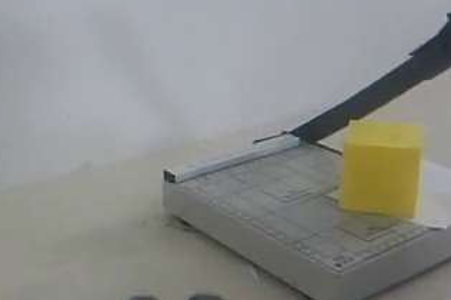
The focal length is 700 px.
Let's figure out how wide the yellow cube located at x=381, y=152 is. Answer: roughly 59 millimeters
distance the yellow cube located at x=381, y=152 and the trimmer board located at x=259, y=199 Answer: roughly 114 millimeters
